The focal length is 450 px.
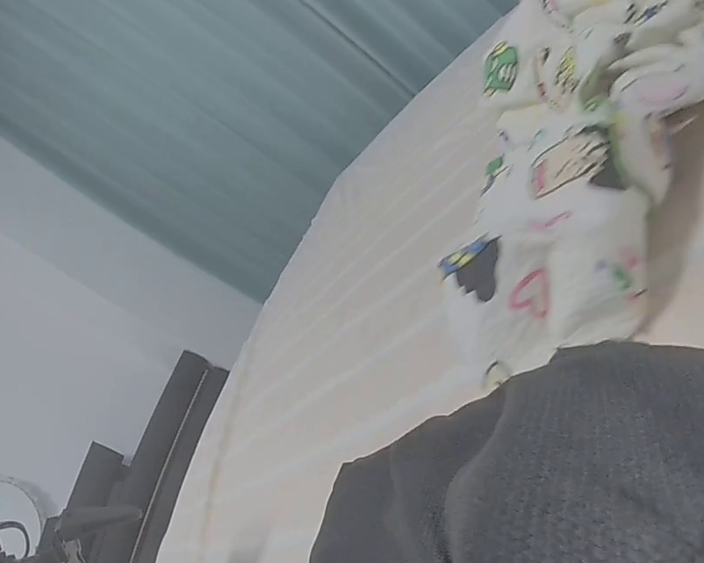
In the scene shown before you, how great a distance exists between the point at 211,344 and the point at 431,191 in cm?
230.0

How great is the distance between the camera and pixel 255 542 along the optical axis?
429 millimetres

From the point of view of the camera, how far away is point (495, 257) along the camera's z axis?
196 millimetres

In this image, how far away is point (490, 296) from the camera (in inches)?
7.86

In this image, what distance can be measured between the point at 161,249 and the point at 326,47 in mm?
1554

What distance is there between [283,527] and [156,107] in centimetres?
214.7

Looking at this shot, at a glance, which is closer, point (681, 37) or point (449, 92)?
point (681, 37)

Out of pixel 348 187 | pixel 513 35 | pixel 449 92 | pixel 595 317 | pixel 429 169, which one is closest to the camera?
pixel 595 317

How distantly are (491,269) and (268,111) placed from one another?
1944 mm

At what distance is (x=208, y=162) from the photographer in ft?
7.35

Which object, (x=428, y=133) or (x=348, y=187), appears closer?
(x=428, y=133)

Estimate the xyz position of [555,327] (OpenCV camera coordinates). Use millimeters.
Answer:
(81, 17, 171)

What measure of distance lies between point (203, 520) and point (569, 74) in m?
0.76

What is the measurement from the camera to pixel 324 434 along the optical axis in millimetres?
410

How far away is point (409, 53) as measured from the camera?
160.0 centimetres

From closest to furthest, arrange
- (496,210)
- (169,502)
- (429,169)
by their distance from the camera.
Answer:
(496,210) < (429,169) < (169,502)

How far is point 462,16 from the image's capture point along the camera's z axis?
56.76 inches

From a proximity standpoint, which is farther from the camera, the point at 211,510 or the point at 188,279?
the point at 188,279

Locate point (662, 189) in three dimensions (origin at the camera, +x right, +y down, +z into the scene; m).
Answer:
(0.133, -0.048, 0.172)

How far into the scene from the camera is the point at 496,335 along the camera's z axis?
0.653ft

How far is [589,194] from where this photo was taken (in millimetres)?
166

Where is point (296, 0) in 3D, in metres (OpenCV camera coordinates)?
(-0.256, -0.990, 1.601)

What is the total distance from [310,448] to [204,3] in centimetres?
184.0
